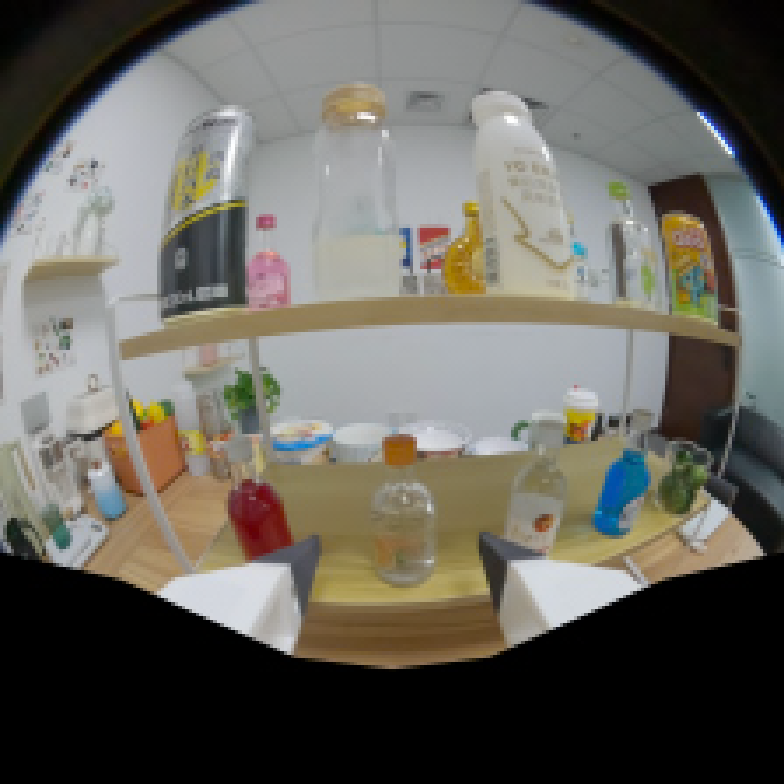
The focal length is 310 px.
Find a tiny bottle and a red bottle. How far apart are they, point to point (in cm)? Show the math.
Tiny bottle: pixel (404, 509), depth ≈ 15.6 cm
Red bottle: pixel (257, 512), depth ≈ 16.3 cm
Offset in the image plane ≈ 8.9 cm
Depth offset = 16.3 − 15.6 = 0.7 cm
Distance = √(offset in the image plane² + depth offset²) = √(8.9² + 0.7²) = 8.9 cm
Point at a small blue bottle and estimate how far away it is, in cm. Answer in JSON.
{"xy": [628, 481], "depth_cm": 16.5}
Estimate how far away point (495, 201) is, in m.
0.129
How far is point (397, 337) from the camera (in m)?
1.956
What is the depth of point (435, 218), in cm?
175.6
